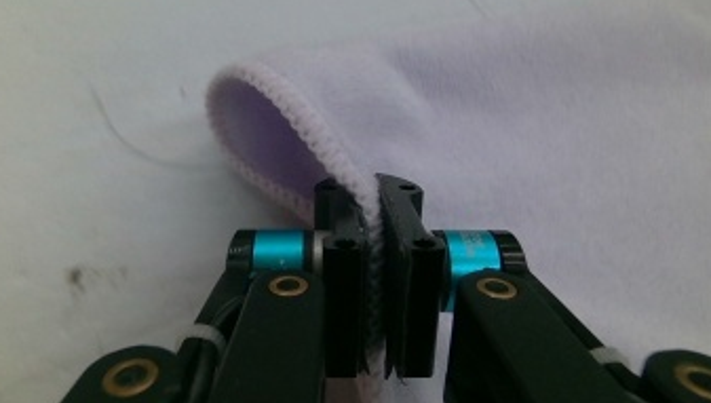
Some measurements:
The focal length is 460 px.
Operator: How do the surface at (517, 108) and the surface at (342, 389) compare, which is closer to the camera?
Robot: Going with the surface at (342, 389).
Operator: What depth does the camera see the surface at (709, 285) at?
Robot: That's 14.4 cm.
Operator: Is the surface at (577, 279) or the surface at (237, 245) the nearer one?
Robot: The surface at (237, 245) is in front.
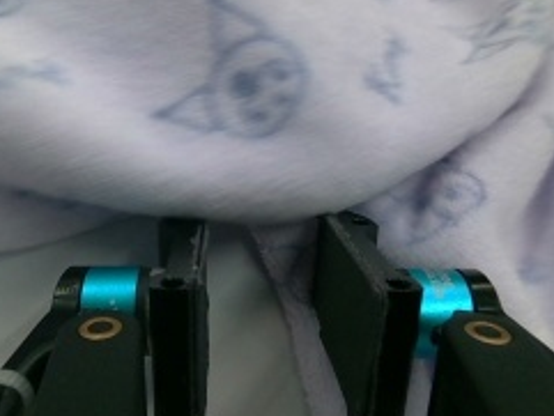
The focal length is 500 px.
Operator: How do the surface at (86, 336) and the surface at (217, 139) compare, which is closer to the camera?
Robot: Going with the surface at (86, 336).
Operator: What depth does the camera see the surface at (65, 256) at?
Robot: That's 8.6 cm.
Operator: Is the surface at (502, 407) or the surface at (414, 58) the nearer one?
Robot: The surface at (502, 407) is in front.
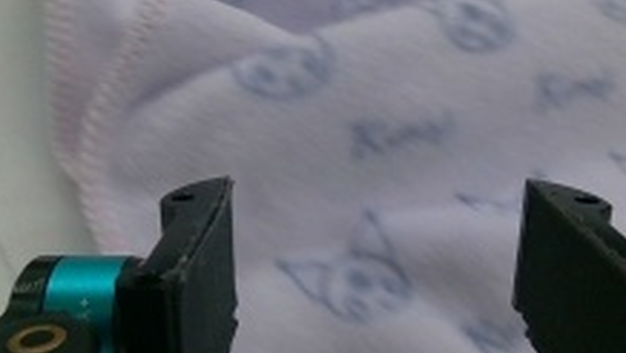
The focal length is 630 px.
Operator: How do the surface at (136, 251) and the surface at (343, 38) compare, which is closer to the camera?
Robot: Going with the surface at (136, 251).
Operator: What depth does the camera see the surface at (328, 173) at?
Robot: That's 15.1 cm.
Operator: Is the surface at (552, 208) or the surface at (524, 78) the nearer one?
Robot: The surface at (552, 208) is in front.
